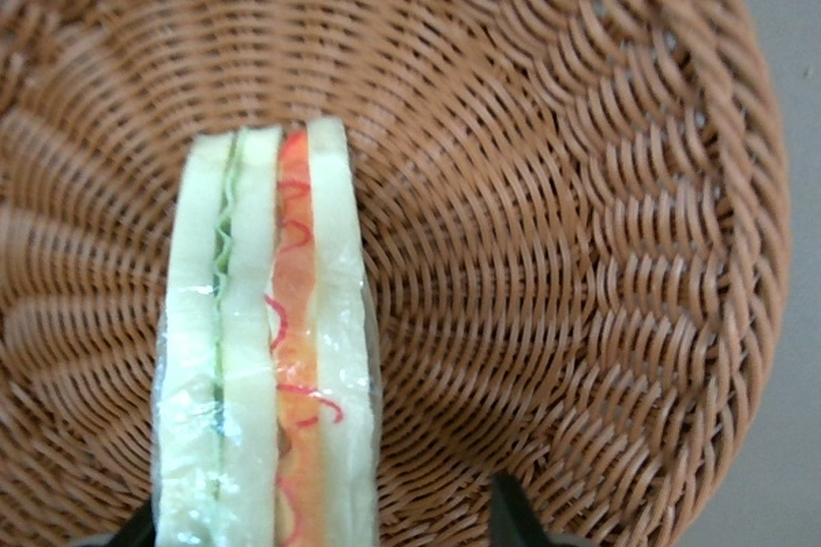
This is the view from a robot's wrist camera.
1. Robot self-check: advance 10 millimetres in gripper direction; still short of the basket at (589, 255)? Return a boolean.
True
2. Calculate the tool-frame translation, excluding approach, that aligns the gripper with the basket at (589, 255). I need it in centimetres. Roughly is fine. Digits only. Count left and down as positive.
[-8, -7]
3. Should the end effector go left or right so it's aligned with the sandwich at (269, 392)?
left
